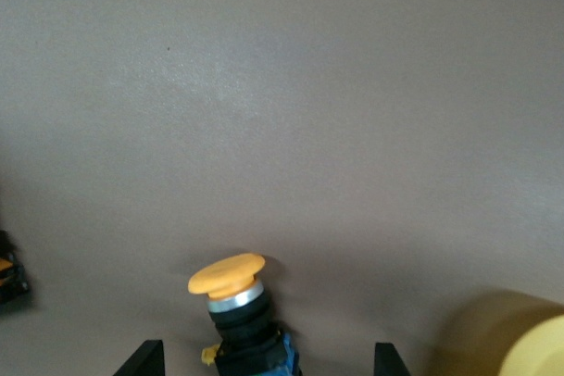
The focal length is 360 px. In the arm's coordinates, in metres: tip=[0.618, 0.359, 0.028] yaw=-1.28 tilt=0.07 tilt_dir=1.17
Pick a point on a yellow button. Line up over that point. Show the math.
Yellow button: at (245, 349)
Going straight down, the gripper lands at: (273, 349)
Gap right in the picture: about -0.013 m
Gap up in the picture: about 0.001 m
Picture right, in the arm's axes = (cos(yaw), sin(yaw)) = (cos(-1.28), sin(-1.28)) = (0.287, -0.958)
Picture up, in the arm's axes = (-sin(yaw), cos(yaw)) = (0.958, 0.287)
Move = gap right * picture right + gap up * picture up = -0.013 * (0.287, -0.958) + 0.001 * (0.958, 0.287) = (-0.003, 0.013) m
New position = tip + move = (0.618, 0.359) + (-0.003, 0.013) = (0.615, 0.372) m
Length of the move = sqrt((-0.003)^2 + 0.013^2) = 0.013 m
Lined up before moving (within 0.02 m)? 0.013 < 0.02, so yes
